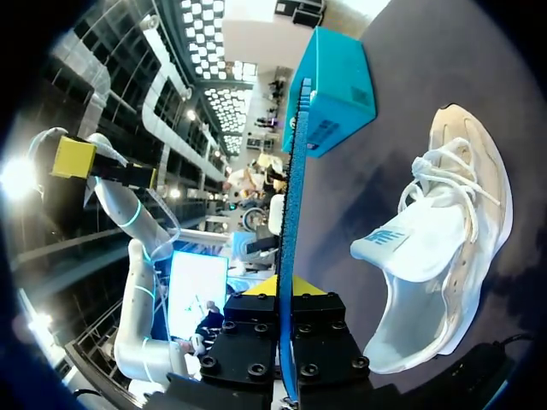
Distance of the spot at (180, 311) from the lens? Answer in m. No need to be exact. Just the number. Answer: 1.4
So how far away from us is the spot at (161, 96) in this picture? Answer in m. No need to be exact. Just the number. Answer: 4.2
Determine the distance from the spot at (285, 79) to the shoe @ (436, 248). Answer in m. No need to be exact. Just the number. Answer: 7.5
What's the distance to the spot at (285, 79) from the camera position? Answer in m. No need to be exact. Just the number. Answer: 5.6
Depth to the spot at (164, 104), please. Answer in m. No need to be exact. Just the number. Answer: 4.5
